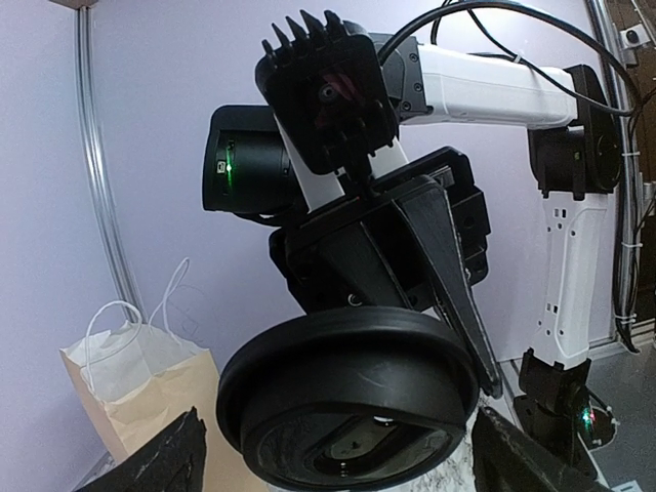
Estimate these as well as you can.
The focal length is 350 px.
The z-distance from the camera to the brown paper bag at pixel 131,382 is 0.234 m.
